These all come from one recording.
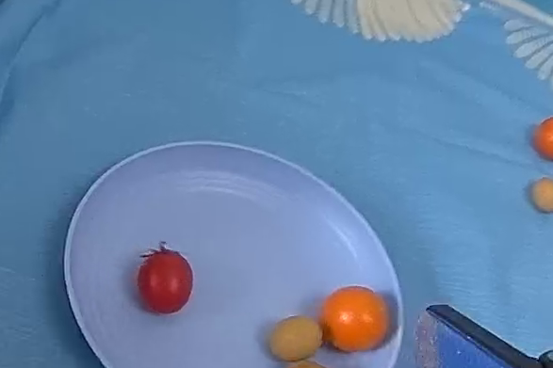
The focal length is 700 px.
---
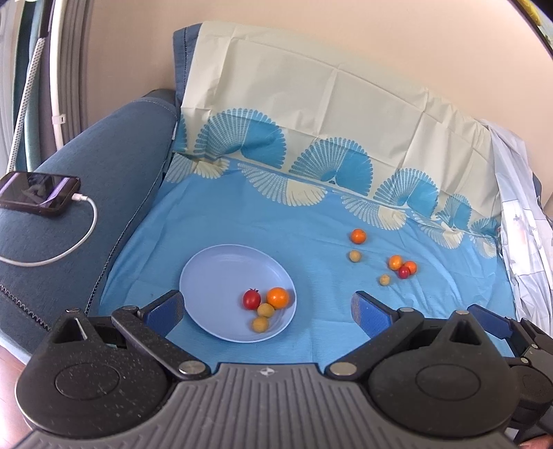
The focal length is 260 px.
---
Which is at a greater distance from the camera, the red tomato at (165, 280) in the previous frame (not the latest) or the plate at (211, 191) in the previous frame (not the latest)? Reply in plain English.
That's the plate.
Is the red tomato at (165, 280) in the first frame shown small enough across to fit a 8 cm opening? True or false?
true
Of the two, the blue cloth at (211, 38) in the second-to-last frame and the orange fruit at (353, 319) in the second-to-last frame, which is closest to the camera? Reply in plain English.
The orange fruit is closest.
